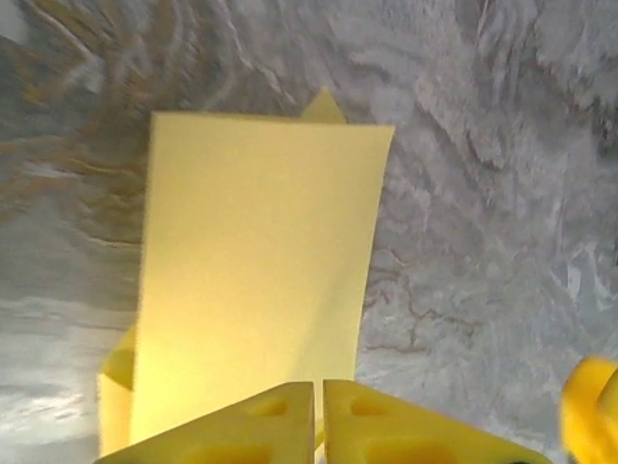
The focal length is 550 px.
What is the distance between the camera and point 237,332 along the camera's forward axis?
0.511 ft

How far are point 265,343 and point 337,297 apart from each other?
34 millimetres

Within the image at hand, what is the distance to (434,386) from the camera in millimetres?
252

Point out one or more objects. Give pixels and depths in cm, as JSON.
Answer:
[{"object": "paper", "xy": [252, 244], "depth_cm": 15.3}]

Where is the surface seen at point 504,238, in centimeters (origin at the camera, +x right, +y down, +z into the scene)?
(9.8, 0.3, 27.5)

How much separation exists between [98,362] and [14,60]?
0.071 metres

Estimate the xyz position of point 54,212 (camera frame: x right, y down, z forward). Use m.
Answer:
(-0.055, -0.004, 0.118)

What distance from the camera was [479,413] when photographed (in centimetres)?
29.1

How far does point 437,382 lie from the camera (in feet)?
0.833

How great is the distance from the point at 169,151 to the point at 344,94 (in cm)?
6.8

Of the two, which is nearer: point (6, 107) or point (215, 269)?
point (6, 107)

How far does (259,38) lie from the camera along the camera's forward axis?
0.147 m

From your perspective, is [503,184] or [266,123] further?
[503,184]

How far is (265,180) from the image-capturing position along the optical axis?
0.151 metres

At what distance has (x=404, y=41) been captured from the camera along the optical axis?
191 millimetres

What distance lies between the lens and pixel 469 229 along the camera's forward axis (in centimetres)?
24.9

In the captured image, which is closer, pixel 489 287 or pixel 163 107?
pixel 163 107
